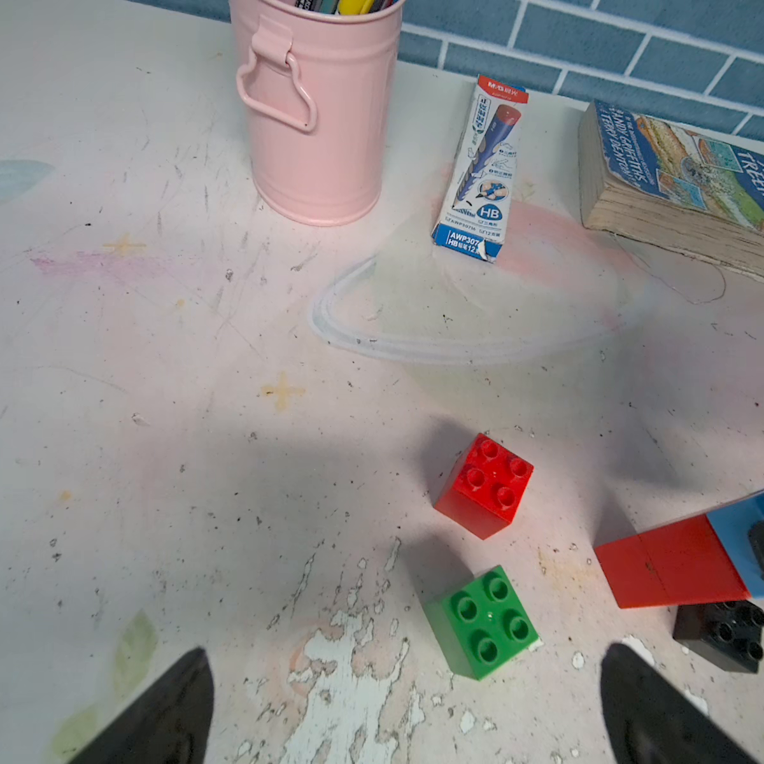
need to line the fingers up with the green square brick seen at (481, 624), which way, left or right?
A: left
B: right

B: right

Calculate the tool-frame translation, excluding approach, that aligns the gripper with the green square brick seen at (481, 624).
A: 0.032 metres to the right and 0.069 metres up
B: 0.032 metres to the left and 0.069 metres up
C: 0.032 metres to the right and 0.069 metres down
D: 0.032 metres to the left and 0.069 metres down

C: 0.032 metres to the right and 0.069 metres down

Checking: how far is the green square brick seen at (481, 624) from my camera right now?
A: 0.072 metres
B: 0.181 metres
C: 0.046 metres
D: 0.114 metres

B: 0.181 metres

